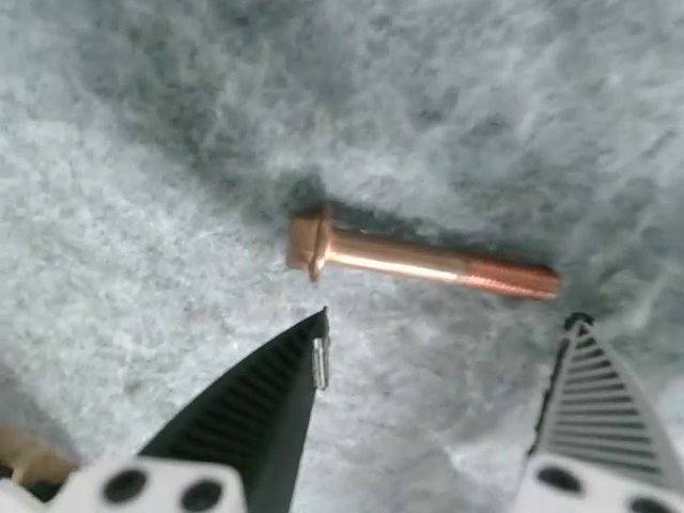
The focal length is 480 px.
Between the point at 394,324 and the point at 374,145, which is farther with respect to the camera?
the point at 394,324

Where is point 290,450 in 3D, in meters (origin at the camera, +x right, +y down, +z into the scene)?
(-0.011, 0.040, 0.100)

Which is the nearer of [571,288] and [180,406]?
[571,288]

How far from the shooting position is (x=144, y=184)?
5.15 inches

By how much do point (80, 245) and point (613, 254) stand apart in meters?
0.15

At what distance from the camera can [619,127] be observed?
4.78 inches

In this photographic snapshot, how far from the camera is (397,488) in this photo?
17.4cm

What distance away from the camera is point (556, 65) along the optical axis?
0.382 feet

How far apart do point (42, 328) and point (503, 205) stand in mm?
143

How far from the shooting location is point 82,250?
0.14 meters

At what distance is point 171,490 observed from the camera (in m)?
0.07

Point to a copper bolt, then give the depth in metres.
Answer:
(417, 260), 0.133 metres

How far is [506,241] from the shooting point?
0.13 metres

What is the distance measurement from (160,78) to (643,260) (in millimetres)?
137

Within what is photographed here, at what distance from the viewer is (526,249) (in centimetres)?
13.5

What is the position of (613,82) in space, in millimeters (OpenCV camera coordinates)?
(66, -42, 117)

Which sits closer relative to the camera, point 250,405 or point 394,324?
point 250,405

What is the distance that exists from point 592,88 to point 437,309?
0.231 feet
